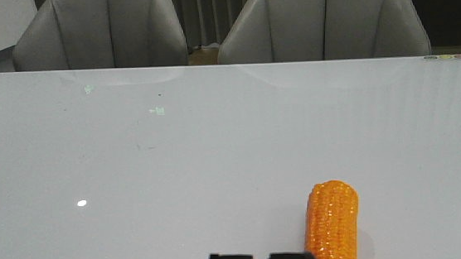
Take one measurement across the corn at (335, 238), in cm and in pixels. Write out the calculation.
Actual size: about 4.2 cm
Endpoints: (305, 238), (357, 239)
Size in the image = sqrt((357 - 305)^2 + (239 - 238)^2) = 52 px
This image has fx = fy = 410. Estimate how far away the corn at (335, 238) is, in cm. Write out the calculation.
Depth = focal length * actual size / size in the image = 410 * 4.2 / 52 = 33.1 cm
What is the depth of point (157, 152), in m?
0.55
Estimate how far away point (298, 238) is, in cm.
37.7
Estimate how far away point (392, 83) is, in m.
0.71
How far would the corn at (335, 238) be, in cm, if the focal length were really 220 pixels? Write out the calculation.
Depth = focal length * actual size / size in the image = 220 * 4.2 / 52 = 17.8 cm
